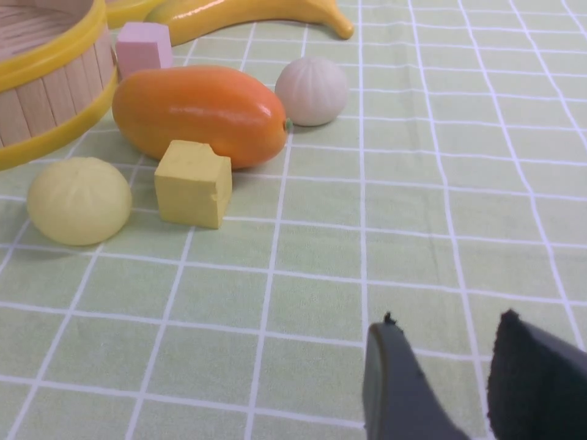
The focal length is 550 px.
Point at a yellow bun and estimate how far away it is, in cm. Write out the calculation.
Pixel: (79, 199)
Edges: (26, 201), (132, 201)
Span in pixels = 132 − 26 = 106 px
Real span ≈ 5.5 cm
Depth = focal length × real span ÷ span in pixels = 550 × 5.5 ÷ 106 = 28.5 cm
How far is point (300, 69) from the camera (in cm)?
36.6
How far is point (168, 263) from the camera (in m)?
0.293
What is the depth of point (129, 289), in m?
0.281
